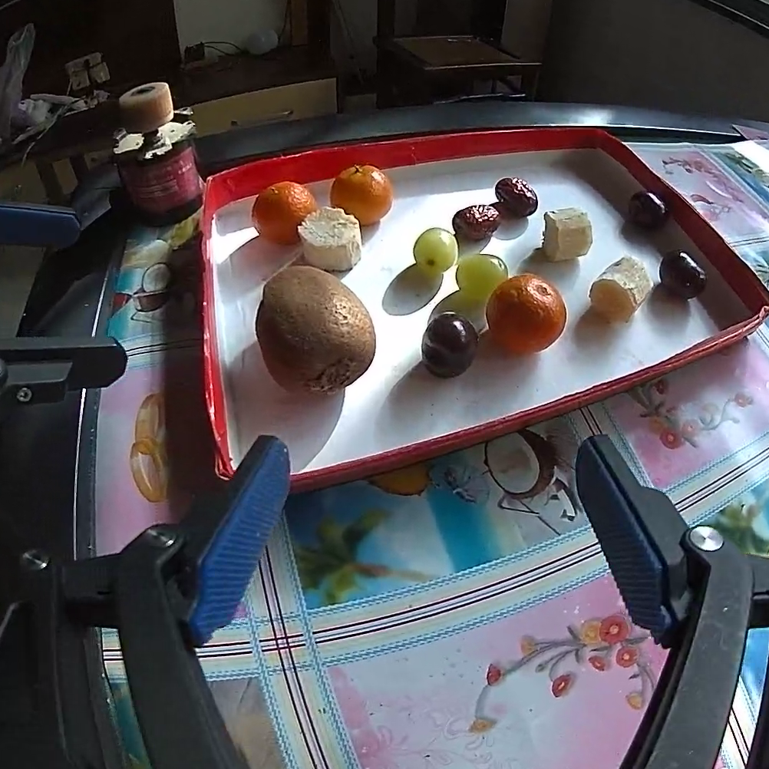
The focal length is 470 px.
From the viewpoint of someone facing the lens, which side is the green grape at pixel [480, 271] on when compared to the kiwi, left or right?

left

In standard pixel coordinates, does the green grape at pixel [480, 271] have a larger x-coordinate than the kiwi?

yes

